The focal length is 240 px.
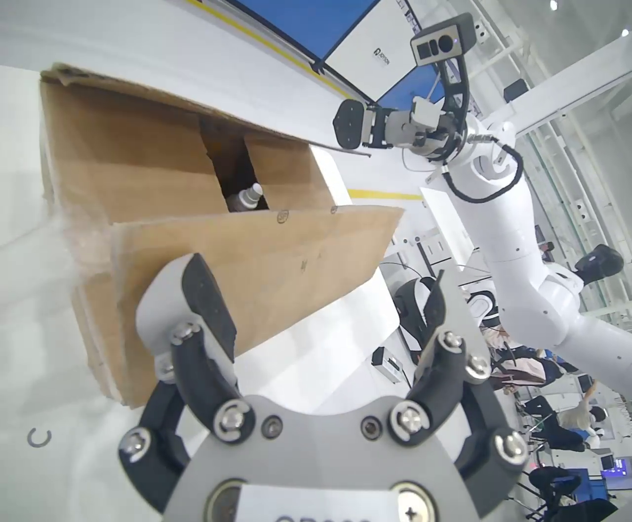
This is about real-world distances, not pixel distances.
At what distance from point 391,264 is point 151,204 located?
222.5cm

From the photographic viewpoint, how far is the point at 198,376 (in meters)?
0.070

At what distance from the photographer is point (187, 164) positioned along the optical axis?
204mm

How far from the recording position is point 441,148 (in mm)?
303

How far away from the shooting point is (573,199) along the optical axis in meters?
4.927

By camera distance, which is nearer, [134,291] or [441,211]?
[134,291]

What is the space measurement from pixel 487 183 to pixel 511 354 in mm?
2493

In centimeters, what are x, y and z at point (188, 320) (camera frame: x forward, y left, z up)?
(8.2, 4.7, -2.1)

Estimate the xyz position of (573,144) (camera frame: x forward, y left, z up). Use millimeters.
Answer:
(4552, -5400, 2516)

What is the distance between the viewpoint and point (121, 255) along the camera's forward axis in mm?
90

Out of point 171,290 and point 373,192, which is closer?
point 171,290

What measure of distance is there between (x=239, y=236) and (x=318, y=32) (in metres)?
3.238

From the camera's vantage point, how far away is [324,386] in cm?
43.9

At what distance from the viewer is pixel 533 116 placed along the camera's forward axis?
162.84 inches

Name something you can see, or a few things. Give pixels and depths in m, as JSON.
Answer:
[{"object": "white-capped bottle", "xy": [246, 195], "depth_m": 0.282}]

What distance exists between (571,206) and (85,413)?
25.557 feet

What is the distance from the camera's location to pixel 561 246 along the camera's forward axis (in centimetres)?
536.8

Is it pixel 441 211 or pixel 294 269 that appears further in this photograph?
pixel 441 211
